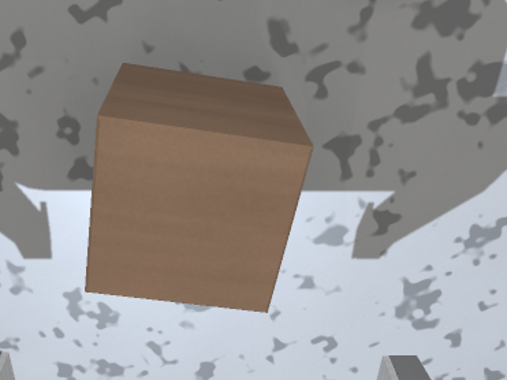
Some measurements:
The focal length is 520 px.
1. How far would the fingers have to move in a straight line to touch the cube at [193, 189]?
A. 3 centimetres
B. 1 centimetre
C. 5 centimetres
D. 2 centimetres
C
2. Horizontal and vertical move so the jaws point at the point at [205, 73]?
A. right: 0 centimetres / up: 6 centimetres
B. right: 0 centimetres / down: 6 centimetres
A
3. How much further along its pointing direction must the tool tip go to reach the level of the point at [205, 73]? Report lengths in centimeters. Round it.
4 centimetres
